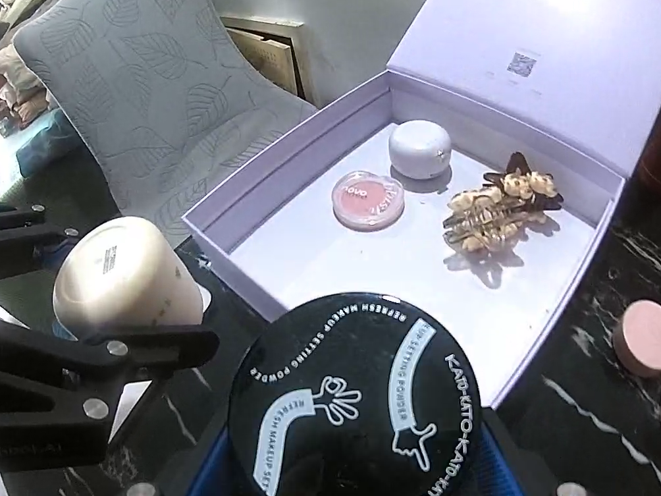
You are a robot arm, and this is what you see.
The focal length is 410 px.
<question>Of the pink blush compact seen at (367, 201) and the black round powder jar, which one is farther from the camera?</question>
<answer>pink blush compact</answer>
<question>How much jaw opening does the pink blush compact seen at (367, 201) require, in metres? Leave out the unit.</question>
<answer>0.054</answer>
